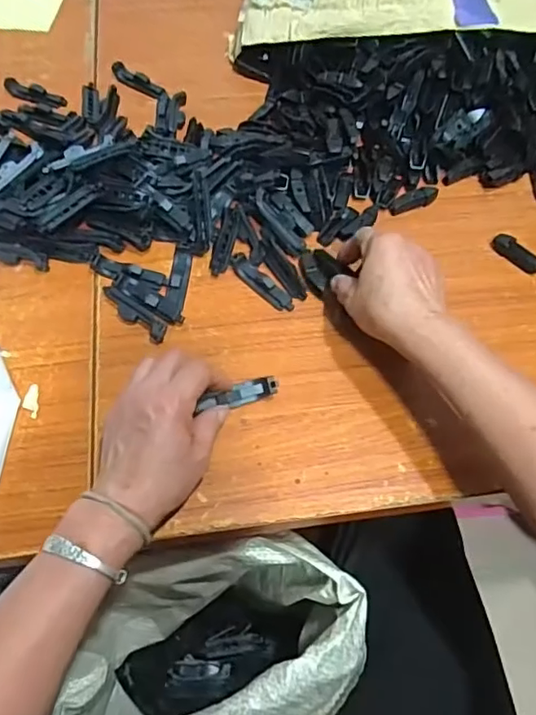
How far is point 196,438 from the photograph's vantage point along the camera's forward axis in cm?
41.1

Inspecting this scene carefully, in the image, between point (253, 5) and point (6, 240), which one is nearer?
point (6, 240)

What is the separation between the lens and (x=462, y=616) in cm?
51.2

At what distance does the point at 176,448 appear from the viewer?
0.389 meters

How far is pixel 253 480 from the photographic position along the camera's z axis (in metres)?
0.438

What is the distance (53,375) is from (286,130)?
0.359 meters

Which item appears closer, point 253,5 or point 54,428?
point 54,428

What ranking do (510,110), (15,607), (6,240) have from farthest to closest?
1. (510,110)
2. (6,240)
3. (15,607)

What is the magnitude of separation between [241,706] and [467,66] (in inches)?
25.72

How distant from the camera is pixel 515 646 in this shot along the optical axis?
70.5 centimetres

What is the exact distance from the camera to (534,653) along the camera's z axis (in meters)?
0.684

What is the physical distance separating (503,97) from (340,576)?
20.46 inches

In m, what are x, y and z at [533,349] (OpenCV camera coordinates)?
(0.241, -0.007, 0.504)

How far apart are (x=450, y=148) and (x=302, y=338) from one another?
0.277m

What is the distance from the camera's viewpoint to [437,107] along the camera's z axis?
0.606m

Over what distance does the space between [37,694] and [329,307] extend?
36.3 cm

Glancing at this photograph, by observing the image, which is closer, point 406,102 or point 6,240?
point 6,240

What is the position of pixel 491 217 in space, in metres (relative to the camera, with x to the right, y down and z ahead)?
(0.233, -0.146, 0.578)

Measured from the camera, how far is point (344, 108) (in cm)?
60.4

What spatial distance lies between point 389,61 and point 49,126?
0.379 m

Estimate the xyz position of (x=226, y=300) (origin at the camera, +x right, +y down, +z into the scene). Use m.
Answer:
(-0.039, -0.053, 0.520)

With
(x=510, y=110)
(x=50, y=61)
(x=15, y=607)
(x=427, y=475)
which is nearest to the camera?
(x=15, y=607)

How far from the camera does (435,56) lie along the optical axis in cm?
60.0
